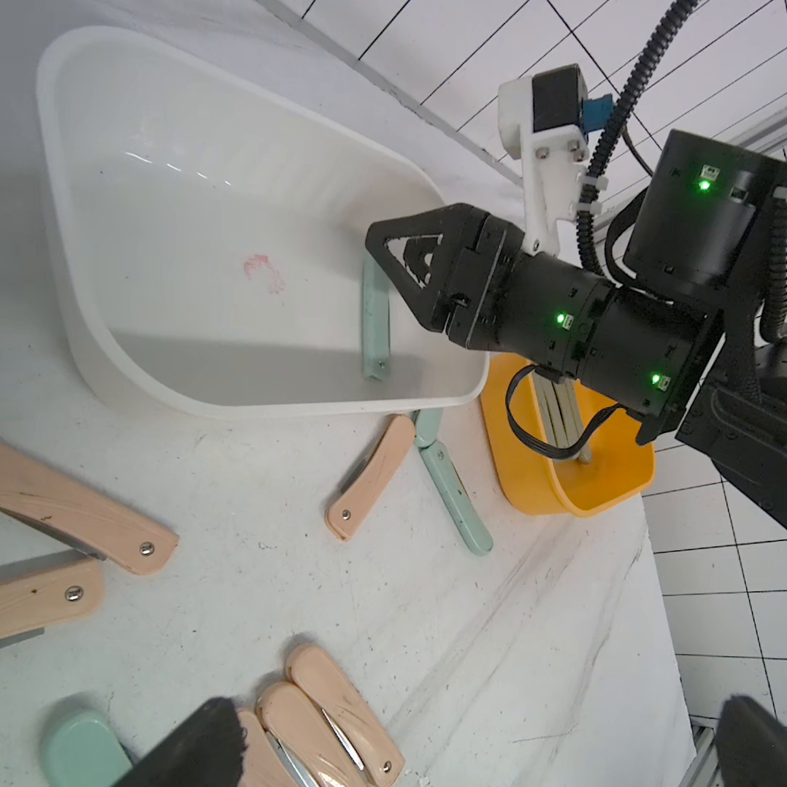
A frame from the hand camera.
Are my fingertips within 120 millimeters of the pink stain? No
Along the approach vector, what's the offset from the TCP to the mint-green knife at (440, 466), in mm? 271
gripper to the mint-green knife at (440, 466): go left or go right? left
